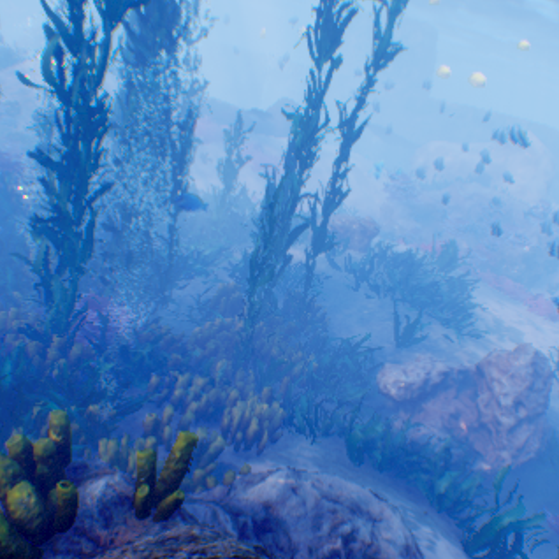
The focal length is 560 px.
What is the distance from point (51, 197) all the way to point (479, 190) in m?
22.4

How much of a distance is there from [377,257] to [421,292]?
83.3 inches

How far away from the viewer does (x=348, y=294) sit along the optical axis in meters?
15.7

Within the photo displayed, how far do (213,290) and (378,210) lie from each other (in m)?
16.0

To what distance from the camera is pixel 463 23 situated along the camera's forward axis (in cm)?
4790

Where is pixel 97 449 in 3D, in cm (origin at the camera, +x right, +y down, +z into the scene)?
(-247, 235, 770)

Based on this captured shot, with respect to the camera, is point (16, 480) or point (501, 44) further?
point (501, 44)

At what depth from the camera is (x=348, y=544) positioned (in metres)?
5.64

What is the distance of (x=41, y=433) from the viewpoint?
7.15 meters

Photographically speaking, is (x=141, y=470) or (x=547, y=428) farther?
(x=547, y=428)

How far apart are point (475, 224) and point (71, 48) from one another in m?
20.0

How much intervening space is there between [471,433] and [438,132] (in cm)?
3166

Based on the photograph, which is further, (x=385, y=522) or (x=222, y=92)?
(x=222, y=92)

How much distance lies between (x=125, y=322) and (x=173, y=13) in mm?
5360

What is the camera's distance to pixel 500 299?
18867 mm

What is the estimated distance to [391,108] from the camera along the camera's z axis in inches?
1644

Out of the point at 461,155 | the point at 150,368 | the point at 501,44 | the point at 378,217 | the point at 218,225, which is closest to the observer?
the point at 150,368

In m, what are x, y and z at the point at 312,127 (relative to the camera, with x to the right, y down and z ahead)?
(0.67, -2.88, 11.05)

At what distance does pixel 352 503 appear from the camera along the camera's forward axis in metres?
6.27

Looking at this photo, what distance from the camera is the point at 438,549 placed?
273 inches

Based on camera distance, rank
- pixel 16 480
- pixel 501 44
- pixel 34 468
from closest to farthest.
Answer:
pixel 16 480
pixel 34 468
pixel 501 44

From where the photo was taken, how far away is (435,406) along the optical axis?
1167 cm

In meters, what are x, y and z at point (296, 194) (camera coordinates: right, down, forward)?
(0.37, -1.65, 11.32)
